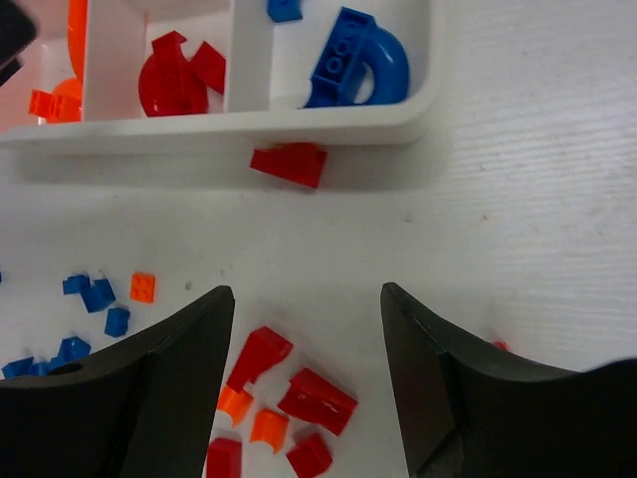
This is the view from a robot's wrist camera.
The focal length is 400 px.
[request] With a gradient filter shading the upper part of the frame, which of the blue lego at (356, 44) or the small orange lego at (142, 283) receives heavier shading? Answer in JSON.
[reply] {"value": "the blue lego"}
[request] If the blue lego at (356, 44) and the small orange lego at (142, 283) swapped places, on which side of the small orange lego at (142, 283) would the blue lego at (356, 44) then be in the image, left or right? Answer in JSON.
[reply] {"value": "left"}
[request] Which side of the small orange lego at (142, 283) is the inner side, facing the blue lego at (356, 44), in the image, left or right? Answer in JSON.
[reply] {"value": "right"}
